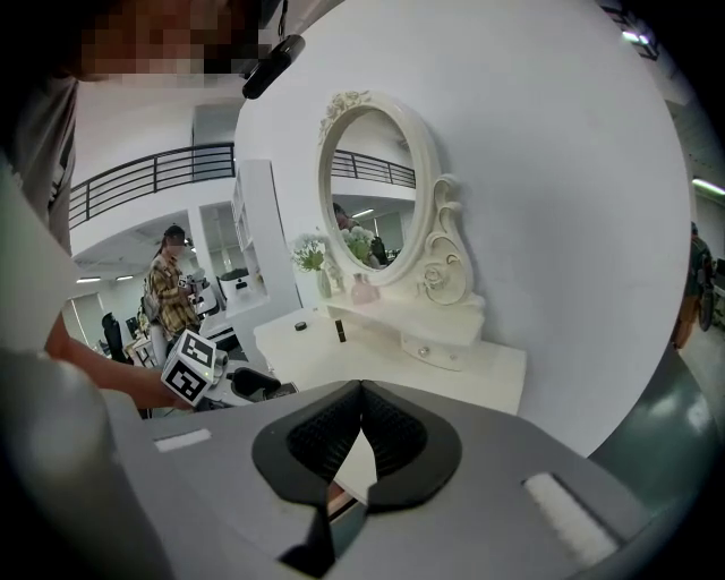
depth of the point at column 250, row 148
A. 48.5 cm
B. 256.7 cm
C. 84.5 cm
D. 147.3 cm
D.
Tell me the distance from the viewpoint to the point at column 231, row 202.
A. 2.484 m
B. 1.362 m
A.
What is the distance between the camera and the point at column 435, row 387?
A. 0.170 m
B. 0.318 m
B.
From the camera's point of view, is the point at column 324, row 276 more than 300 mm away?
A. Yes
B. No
A.
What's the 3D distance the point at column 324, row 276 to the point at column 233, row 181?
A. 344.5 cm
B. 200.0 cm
A.
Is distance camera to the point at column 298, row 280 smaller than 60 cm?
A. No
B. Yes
A.
